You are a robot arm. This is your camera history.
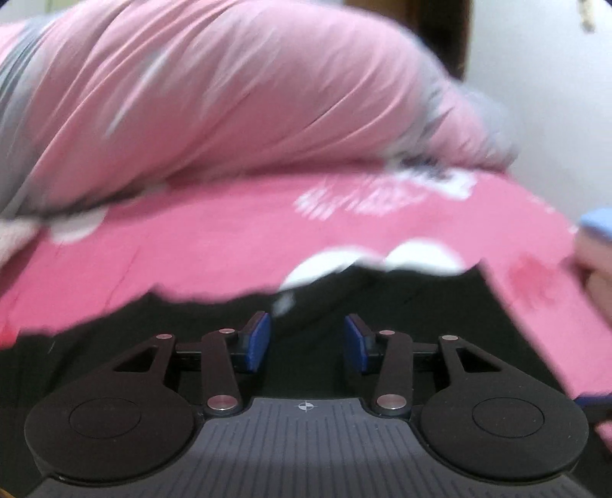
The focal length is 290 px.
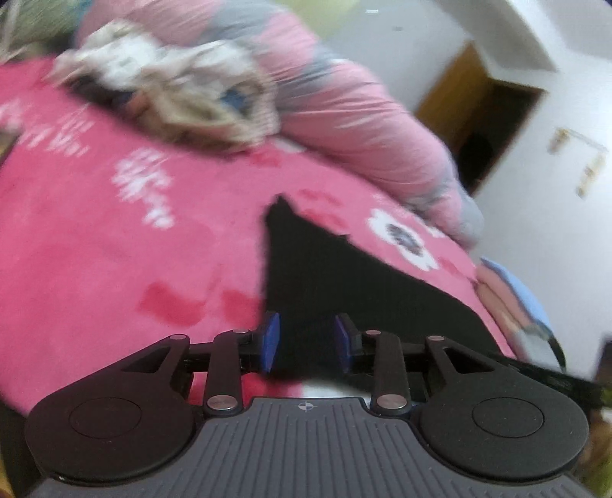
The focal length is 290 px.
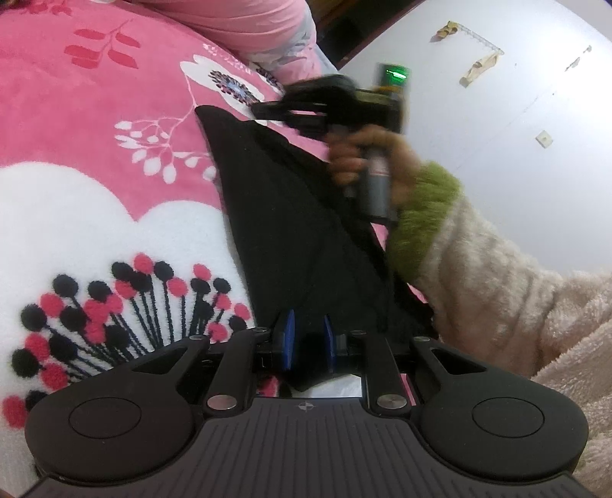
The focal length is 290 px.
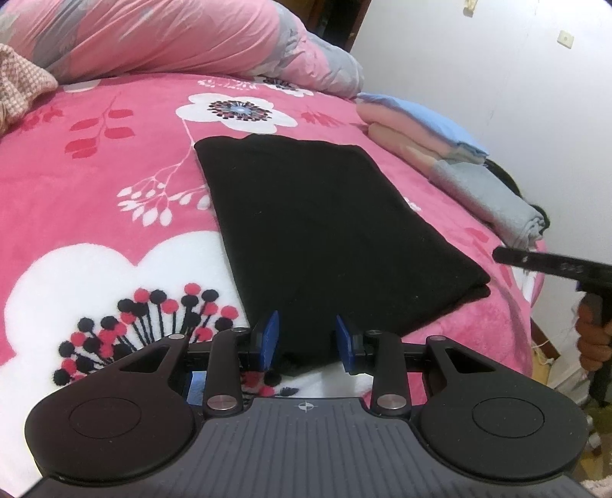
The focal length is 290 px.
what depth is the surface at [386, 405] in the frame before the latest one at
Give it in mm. 59mm
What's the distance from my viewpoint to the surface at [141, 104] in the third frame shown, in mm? 200mm
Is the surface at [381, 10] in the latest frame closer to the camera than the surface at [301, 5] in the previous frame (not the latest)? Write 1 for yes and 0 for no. 0
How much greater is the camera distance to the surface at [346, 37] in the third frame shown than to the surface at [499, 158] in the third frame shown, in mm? 704mm
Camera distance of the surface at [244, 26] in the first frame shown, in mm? 240mm
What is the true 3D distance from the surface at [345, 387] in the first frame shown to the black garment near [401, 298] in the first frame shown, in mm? 102mm
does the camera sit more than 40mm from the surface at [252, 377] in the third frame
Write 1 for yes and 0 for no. 1
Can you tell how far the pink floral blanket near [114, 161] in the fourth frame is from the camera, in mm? 255mm
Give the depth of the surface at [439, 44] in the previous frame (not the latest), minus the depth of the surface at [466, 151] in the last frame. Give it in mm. 914mm
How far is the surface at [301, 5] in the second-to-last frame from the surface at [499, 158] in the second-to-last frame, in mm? 1259mm
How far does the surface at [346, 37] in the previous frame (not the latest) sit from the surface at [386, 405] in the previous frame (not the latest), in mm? 2698mm
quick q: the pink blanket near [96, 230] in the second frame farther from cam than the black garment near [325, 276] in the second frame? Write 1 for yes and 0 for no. 0
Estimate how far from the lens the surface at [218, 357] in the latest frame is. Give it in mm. 82mm
